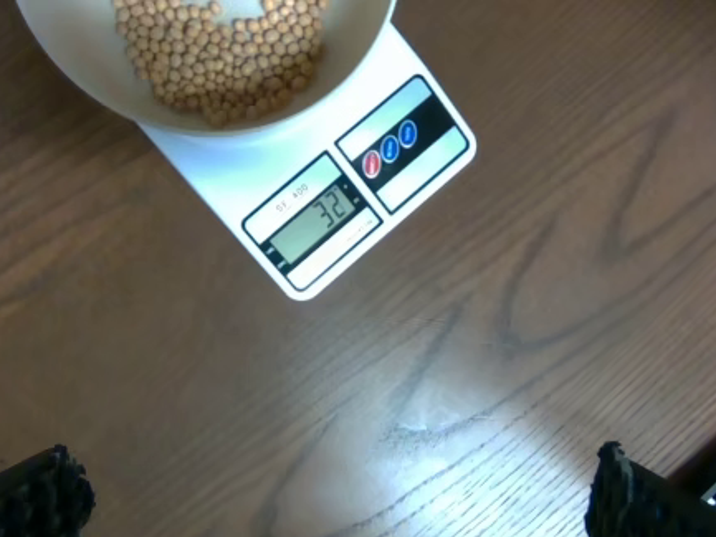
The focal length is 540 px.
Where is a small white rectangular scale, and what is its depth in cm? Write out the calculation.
Location: (311, 190)
Edges: (221, 218), (414, 51)
Size in pixels = √((414 - 221)² + (218 - 51)²) = 255 px
Actual size ≈ 15.1 cm
Depth = focal length × actual size / size in pixels = 540 × 15.1 / 255 = 32.0 cm
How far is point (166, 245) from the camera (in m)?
0.327
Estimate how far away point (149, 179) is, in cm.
32.4
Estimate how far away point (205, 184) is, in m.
0.308
